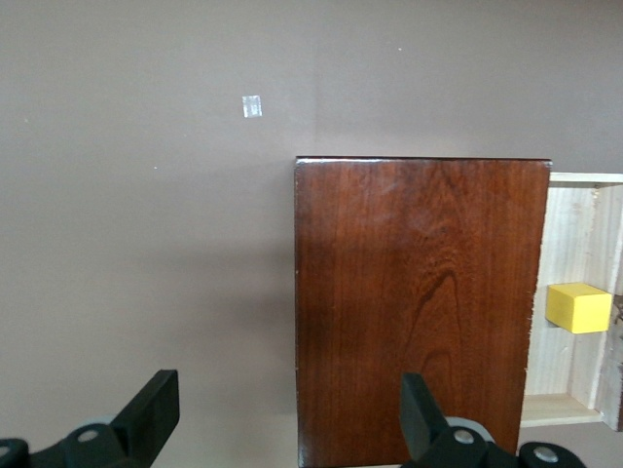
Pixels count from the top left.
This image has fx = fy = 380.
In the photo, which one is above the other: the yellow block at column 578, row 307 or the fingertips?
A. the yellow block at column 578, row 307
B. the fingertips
A. the yellow block at column 578, row 307
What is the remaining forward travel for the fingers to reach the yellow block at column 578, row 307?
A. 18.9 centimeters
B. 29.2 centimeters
B. 29.2 centimeters
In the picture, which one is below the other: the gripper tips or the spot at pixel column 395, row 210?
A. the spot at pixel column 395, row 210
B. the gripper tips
B. the gripper tips
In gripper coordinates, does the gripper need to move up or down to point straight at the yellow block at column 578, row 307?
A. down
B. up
A. down
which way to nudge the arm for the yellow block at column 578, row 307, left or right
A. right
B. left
A. right
